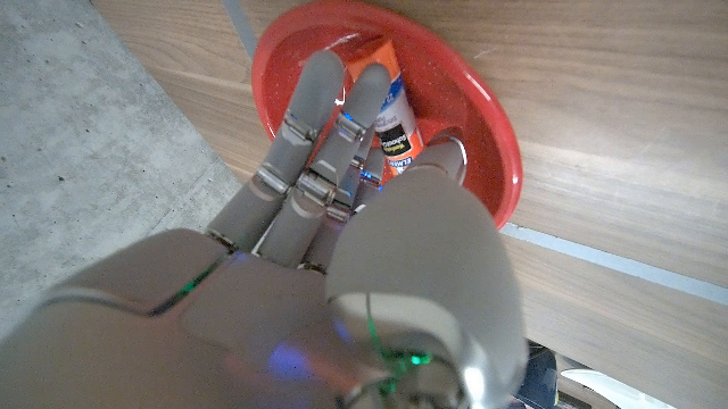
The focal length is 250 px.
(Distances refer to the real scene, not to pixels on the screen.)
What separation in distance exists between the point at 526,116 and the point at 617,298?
0.190 m

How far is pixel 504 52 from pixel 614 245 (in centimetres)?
15.3

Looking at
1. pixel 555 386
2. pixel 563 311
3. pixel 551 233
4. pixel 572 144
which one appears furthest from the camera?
pixel 555 386

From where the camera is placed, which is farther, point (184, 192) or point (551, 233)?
point (184, 192)

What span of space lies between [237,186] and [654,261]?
563 mm

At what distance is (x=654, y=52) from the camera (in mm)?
97

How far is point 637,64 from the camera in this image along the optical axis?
102mm

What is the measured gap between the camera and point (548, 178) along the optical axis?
161 mm

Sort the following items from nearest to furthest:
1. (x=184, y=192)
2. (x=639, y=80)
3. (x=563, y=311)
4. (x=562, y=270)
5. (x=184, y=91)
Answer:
(x=639, y=80), (x=562, y=270), (x=563, y=311), (x=184, y=91), (x=184, y=192)

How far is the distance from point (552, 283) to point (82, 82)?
54.0cm

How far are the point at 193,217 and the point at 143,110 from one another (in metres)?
0.172

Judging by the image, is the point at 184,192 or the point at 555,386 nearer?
the point at 184,192

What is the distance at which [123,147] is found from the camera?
333 millimetres

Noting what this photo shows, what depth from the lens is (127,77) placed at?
1.040ft

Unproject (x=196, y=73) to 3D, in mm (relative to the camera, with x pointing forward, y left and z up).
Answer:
(273, 176, 138)

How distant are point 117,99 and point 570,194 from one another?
477 mm

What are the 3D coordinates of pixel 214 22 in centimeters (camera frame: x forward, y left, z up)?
(20.1, 11.5, 13.9)

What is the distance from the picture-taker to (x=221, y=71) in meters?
0.247

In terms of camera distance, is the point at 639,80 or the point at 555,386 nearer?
the point at 639,80

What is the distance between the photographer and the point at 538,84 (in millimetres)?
124

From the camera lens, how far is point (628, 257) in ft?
0.581

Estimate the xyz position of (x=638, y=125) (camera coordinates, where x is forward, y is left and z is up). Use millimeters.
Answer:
(117, -130, 37)

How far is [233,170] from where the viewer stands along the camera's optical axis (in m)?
0.466
